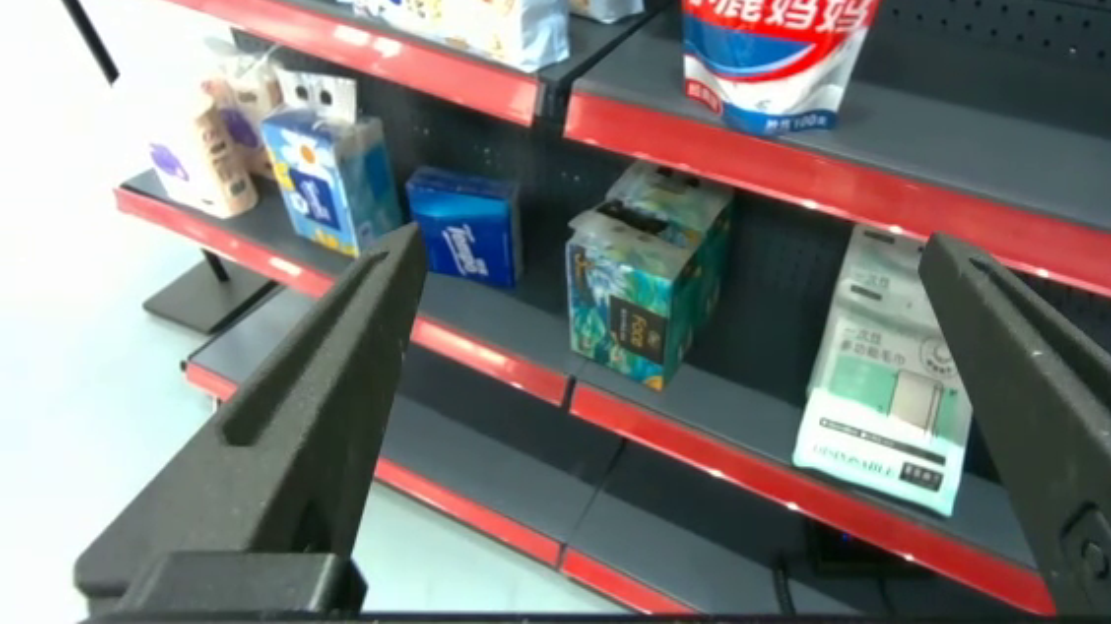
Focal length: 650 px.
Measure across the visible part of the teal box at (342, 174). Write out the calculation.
Actual size: about 15.3 cm
Edge pixels: (282, 194), (387, 161)
Apparent size = sqrt((387 - 282)^2 + (194 - 161)^2) = 110 px
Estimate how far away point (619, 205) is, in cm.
74.5
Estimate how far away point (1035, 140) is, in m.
0.519
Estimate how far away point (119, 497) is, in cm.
109.7
